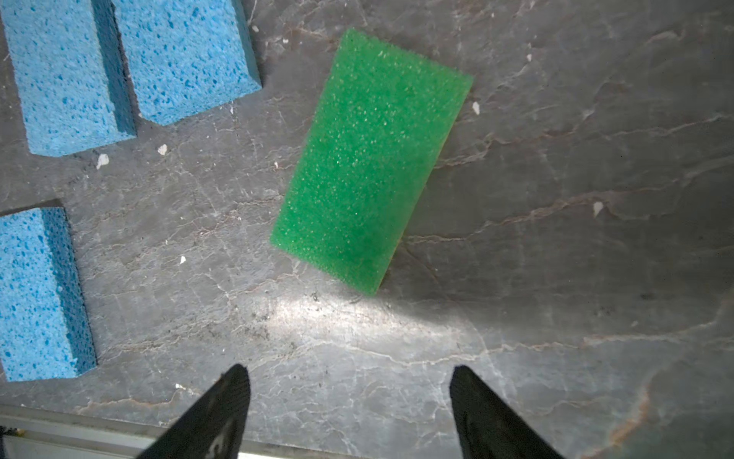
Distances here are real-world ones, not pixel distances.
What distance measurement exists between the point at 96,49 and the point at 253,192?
0.128m

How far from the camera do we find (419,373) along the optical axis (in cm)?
15.8

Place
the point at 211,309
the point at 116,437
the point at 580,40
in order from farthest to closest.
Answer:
the point at 116,437, the point at 211,309, the point at 580,40

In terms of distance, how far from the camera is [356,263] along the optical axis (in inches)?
5.55

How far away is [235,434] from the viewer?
82mm

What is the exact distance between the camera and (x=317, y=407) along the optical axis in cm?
17.3

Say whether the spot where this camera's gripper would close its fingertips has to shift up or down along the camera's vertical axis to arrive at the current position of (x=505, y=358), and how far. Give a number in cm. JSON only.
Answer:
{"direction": "down", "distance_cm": 1.9}

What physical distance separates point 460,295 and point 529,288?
3.7 cm

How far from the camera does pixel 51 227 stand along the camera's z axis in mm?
188

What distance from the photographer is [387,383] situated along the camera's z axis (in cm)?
16.3

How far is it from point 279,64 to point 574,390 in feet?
0.807

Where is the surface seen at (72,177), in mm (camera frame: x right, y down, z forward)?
(-209, -37, 193)

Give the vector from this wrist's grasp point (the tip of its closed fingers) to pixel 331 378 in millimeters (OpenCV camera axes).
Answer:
(-12, 41, 75)

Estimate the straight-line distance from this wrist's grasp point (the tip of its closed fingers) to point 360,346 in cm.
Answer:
7.3

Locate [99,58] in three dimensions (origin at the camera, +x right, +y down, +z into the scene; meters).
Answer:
(-0.158, -0.102, 0.162)

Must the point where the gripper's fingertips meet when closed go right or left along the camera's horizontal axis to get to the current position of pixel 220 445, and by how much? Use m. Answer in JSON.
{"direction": "left", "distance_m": 0.038}

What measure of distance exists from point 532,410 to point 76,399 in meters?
0.342

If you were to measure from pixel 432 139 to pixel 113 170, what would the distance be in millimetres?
220

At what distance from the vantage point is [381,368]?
16.3cm

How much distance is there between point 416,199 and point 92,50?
0.220m

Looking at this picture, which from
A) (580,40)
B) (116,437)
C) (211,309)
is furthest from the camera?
(116,437)

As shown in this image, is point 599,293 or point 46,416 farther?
point 46,416

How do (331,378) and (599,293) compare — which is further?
(331,378)

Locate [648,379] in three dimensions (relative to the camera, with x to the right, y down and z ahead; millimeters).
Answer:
(158, 74, 136)

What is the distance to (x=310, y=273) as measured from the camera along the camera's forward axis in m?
0.166

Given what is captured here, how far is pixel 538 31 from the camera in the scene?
0.131 meters

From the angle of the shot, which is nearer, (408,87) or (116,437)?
(408,87)
